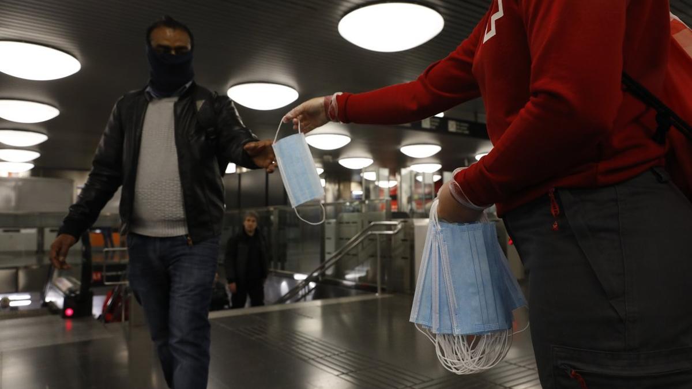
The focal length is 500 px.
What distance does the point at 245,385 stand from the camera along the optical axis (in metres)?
3.20

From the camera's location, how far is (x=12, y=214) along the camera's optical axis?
36.3 feet

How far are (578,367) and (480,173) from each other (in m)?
0.34

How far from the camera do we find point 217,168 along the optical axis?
7.08 feet

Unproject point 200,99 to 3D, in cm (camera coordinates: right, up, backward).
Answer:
(-62, 41, -215)

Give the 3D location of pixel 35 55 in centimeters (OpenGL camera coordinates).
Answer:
(-364, 163, -587)

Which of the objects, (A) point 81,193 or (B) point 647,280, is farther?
(A) point 81,193

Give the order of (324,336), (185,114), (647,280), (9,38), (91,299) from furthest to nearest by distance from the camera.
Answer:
(91,299) > (9,38) > (324,336) > (185,114) > (647,280)

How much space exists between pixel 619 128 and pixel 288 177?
3.02ft

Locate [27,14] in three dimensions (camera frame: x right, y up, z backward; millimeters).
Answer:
(-3377, 1911, -5316)

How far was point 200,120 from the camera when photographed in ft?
6.84

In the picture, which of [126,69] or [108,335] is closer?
[108,335]

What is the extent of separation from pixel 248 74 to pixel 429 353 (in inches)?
204

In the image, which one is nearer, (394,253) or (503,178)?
(503,178)

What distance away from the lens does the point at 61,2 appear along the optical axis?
506 centimetres

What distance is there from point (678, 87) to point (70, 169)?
70.8 ft

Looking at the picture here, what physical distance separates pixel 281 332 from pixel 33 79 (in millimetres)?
4505

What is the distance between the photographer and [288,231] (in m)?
13.1

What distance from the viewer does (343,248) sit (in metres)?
9.47

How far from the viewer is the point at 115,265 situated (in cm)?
832

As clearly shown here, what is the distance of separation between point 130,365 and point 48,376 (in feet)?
1.72

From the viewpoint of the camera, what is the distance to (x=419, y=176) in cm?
1634

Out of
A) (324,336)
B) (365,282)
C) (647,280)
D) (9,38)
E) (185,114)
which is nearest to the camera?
(647,280)
